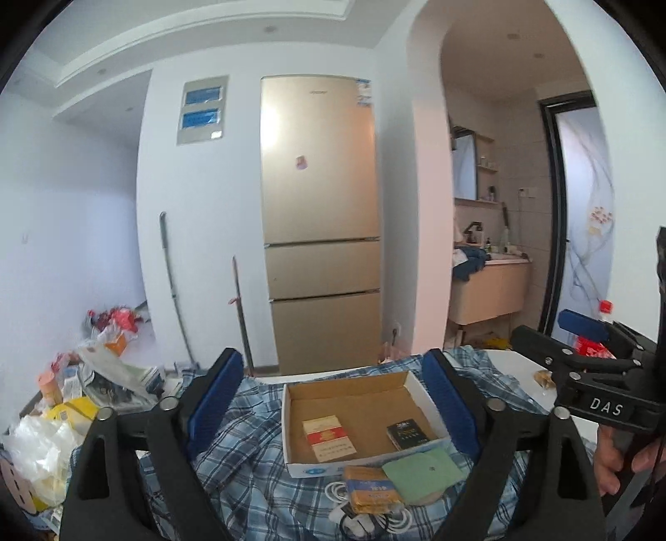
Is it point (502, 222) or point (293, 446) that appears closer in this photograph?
point (293, 446)

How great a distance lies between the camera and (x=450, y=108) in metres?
1.575

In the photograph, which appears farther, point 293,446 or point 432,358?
point 293,446

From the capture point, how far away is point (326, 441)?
318mm

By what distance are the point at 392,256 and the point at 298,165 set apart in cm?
87.3

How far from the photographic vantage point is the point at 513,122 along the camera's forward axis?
4.920 feet

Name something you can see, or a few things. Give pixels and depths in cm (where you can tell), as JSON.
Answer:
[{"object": "red-and-cream cigarette pack", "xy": [329, 437], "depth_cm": 32.7}, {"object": "green pouch", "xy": [425, 472], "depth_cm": 24.5}, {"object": "white cable", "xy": [397, 530]}, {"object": "fridge", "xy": [321, 225], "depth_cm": 110.0}, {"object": "blue plaid shirt", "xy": [258, 466], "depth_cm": 28.7}, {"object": "yellow-blue pack", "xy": [373, 489], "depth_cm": 21.6}]

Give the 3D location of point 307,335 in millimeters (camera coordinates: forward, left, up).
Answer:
(1201, 120, -261)

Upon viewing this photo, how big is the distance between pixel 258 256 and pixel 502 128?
2372mm

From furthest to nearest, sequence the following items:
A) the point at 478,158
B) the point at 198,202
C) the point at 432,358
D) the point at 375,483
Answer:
the point at 478,158 → the point at 198,202 → the point at 375,483 → the point at 432,358

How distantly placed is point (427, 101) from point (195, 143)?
1442 mm

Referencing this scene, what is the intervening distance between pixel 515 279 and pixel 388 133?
52.73 inches

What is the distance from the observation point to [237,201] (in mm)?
1462

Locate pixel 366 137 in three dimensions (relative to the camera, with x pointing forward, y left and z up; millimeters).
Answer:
(1047, -155, 662)

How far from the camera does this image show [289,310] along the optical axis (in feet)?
3.784

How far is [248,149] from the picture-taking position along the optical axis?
1.396 metres

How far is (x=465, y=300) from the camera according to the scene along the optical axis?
4.712 ft

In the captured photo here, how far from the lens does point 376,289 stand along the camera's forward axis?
1.221 meters
